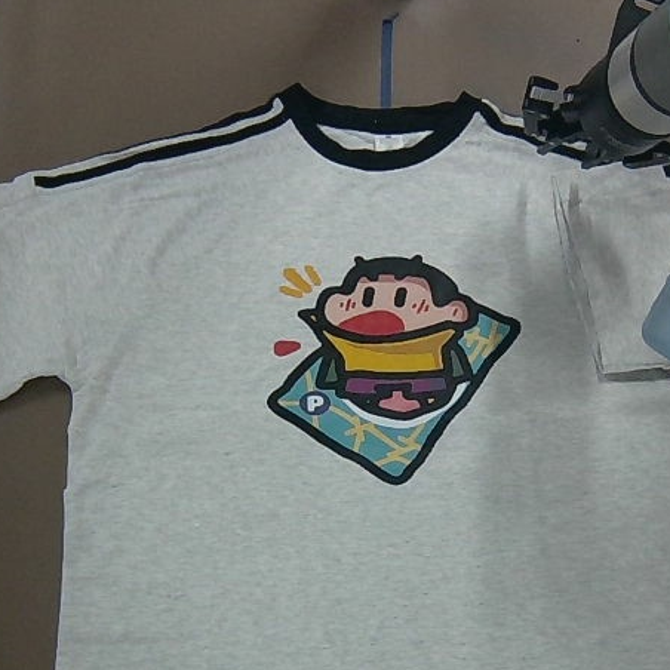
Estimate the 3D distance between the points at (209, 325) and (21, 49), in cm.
35.4
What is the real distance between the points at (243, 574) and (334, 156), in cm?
39.9
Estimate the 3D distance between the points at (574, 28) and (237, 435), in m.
0.533
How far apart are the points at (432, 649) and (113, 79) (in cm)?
62.3
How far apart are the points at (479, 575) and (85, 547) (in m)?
0.315
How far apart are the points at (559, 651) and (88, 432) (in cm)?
42.2
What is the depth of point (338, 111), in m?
0.980
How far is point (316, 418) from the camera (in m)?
0.862
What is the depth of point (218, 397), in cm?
87.1
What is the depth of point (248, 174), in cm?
94.7
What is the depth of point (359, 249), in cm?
92.7
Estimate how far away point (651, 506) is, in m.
0.846
